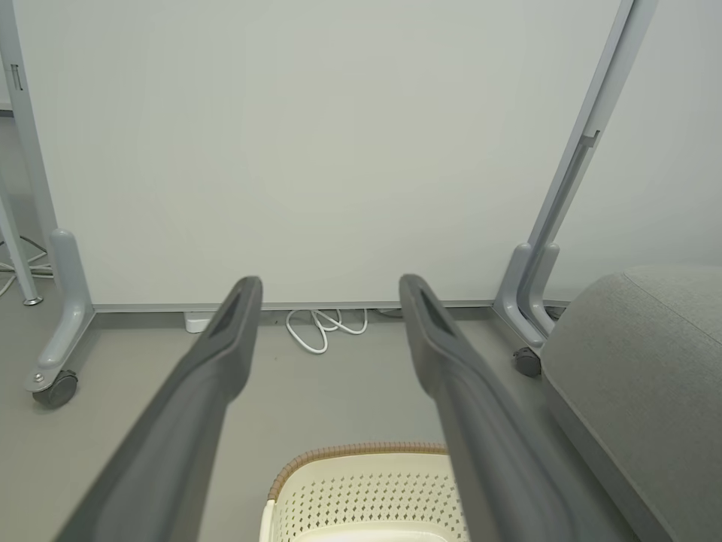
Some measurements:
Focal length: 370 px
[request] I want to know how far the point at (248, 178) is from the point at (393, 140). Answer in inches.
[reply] 10.7 inches
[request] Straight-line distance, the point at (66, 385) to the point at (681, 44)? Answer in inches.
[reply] 50.5 inches
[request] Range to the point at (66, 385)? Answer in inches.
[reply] 23.4 inches
